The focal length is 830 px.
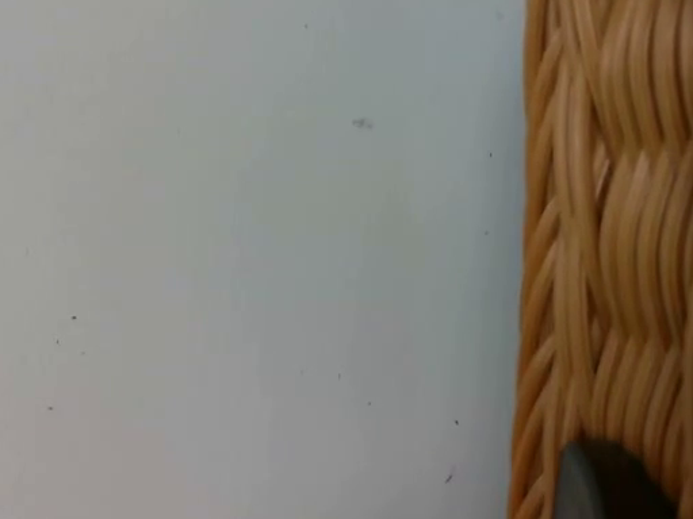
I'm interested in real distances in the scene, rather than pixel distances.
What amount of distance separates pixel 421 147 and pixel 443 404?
0.081m

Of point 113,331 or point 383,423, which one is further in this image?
point 383,423

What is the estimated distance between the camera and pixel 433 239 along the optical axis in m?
0.257

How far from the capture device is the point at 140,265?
210 mm

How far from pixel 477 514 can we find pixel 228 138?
14.8 cm

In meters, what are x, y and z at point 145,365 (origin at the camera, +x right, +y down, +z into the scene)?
(-0.051, 0.027, 0.212)

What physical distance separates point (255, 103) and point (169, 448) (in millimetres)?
94

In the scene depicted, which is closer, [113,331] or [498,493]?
[113,331]

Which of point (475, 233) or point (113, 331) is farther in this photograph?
point (475, 233)

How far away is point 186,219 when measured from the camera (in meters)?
0.215

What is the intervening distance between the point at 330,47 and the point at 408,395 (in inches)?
4.19

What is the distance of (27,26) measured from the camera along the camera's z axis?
0.633ft

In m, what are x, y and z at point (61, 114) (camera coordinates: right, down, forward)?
(-0.068, -0.035, 0.198)

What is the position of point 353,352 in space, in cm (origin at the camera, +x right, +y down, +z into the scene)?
(0.2, 2.7, 24.5)

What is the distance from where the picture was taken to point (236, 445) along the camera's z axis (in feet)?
0.743

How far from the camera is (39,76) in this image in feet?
0.640

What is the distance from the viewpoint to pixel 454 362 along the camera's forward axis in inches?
10.41

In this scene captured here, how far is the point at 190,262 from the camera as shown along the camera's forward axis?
0.711 ft

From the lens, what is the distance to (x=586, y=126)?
0.478 feet

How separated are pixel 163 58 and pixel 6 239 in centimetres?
5.9

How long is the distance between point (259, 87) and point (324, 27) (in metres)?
0.027
